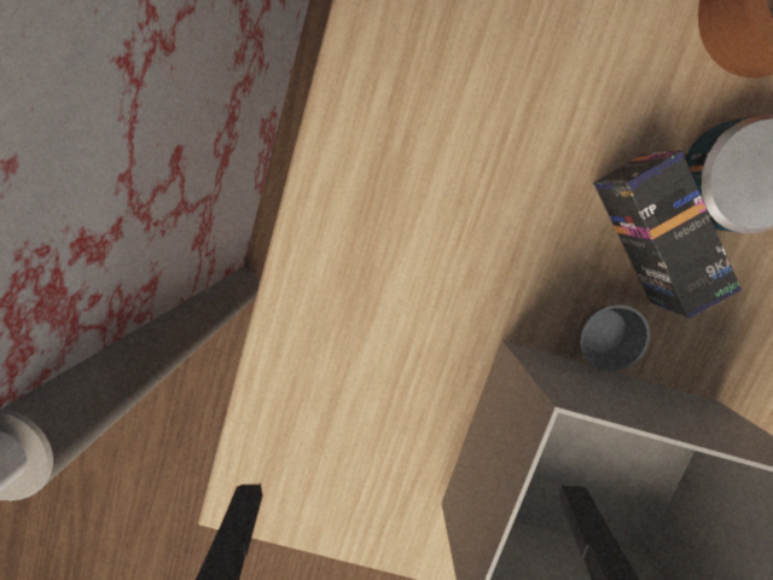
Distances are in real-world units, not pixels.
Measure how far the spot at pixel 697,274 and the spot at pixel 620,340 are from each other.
8 cm
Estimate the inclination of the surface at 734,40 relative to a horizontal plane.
90°
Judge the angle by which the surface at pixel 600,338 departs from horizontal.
0°
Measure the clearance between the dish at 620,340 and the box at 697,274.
2 cm
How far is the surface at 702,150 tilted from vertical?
0°
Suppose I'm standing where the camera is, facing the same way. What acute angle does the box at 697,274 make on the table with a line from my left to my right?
59°
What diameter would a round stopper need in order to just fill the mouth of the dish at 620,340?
5 cm
